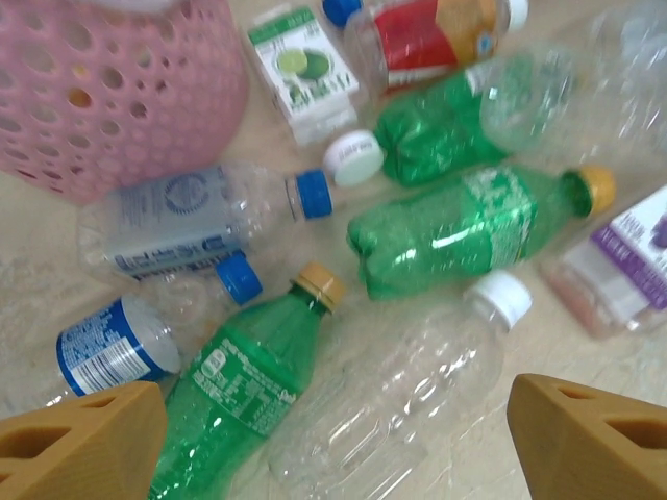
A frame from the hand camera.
For this image, determine the depth of the spot at pixel 411,217. In cm, please. Answer in JSON. -> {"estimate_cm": 23.2}
What's the as-the-crow-flies distance from the spot at pixel 487,38 to the spot at pixel 298,456 (cm)? Answer in JSON. -> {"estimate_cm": 30.6}
I want the depth gap: how far behind the spot at pixel 298,456 is the spot at pixel 412,31 (cm)? Answer in JSON. -> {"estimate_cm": 5.0}
Could you estimate how far the spot at pixel 484,365 is from the camera (cm)? Answer in JSON. -> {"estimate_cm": 21.7}
Checking: how far is the spot at pixel 487,38 from my camera right now (cm)? Answer in JSON. -> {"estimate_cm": 29.2}
Which lies at the greater depth: the spot at pixel 415,164 or the spot at pixel 469,322? Answer in JSON. -> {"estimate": "spot at pixel 415,164"}
